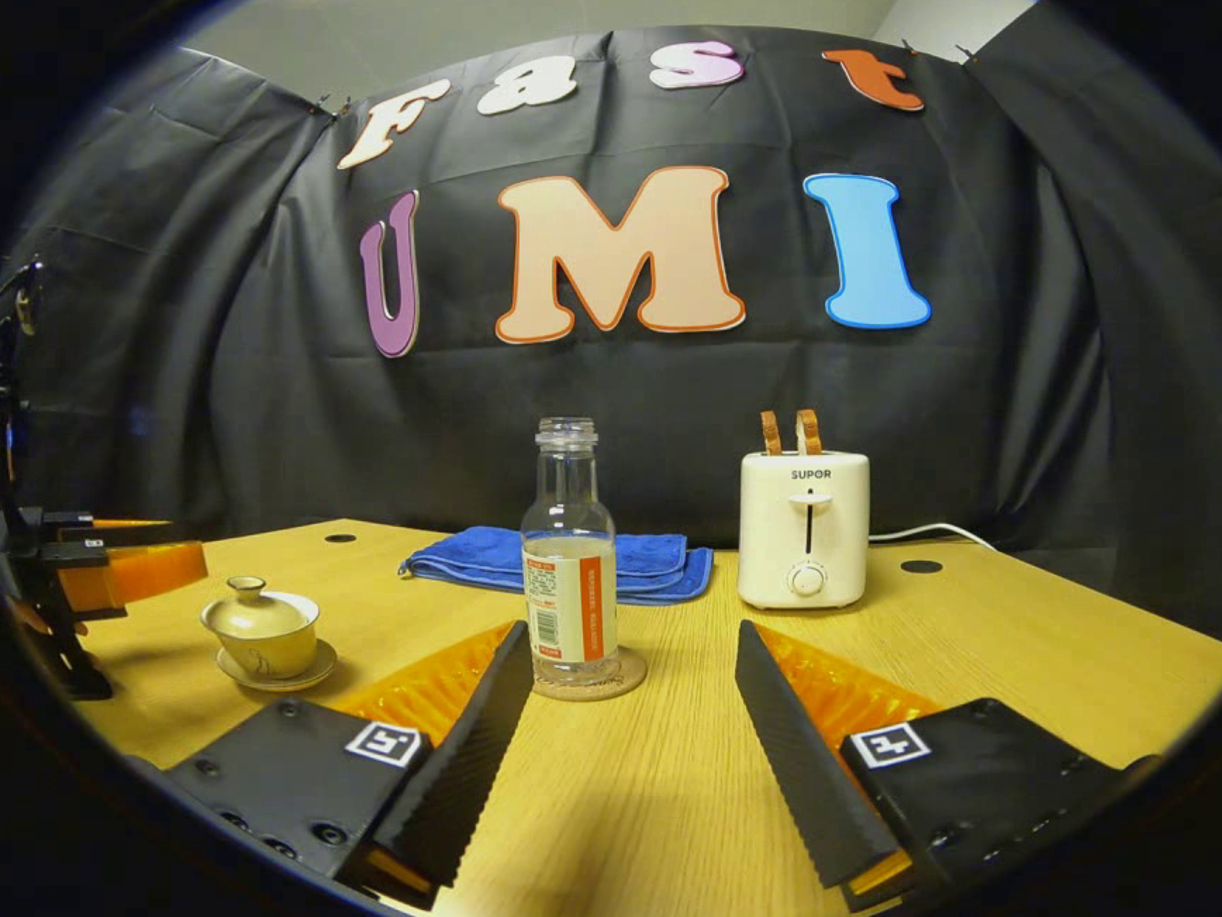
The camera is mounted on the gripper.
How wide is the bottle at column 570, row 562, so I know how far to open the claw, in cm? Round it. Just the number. 5
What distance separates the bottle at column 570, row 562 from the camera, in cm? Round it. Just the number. 25
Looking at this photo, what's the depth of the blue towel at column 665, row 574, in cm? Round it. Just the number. 46
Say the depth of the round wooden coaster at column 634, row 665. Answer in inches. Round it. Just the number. 11
